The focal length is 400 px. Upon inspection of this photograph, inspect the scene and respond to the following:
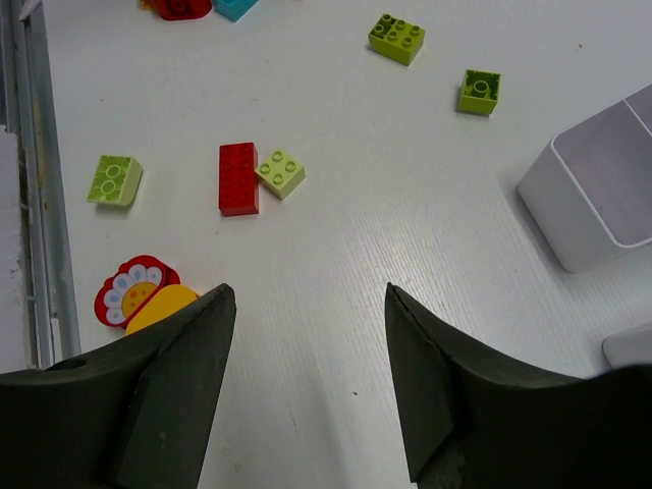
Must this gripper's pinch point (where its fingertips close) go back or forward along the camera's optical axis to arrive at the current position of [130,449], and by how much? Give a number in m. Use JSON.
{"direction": "back", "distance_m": 0.078}

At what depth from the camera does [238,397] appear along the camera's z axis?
312mm

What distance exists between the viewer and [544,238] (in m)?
0.337

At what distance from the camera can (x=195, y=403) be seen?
106 mm

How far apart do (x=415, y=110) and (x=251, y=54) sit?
184 millimetres

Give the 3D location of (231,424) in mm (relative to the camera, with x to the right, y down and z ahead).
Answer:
(-73, 134, 306)

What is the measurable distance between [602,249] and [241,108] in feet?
1.096

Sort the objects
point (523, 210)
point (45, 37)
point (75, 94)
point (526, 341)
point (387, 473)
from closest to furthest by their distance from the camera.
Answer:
point (387, 473), point (526, 341), point (523, 210), point (75, 94), point (45, 37)

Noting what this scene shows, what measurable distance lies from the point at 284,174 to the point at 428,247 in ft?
0.457

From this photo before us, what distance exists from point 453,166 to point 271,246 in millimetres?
180

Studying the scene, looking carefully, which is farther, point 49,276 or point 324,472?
point 49,276

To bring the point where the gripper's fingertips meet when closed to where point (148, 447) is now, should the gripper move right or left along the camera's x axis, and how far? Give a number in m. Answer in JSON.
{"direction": "left", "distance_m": 0.029}

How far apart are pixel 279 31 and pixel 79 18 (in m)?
0.236

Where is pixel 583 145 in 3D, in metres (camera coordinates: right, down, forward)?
(0.202, -0.083, 0.310)

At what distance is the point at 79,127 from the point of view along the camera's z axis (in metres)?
0.405

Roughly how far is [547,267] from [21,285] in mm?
454

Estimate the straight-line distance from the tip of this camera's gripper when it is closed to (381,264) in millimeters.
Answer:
197

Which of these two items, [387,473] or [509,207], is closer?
[387,473]

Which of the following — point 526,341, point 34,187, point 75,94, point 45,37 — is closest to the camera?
point 526,341

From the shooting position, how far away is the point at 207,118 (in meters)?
0.397

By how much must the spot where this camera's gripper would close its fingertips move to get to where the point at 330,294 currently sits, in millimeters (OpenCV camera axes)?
(10, 20, 184)

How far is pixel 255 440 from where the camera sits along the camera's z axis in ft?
0.990

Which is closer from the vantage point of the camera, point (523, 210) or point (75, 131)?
point (523, 210)

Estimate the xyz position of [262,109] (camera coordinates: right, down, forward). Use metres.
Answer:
(-0.064, -0.140, 0.396)

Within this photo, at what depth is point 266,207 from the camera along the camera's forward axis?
362 mm

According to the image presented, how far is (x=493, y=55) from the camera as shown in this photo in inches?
15.72

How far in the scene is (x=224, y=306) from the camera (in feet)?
0.444
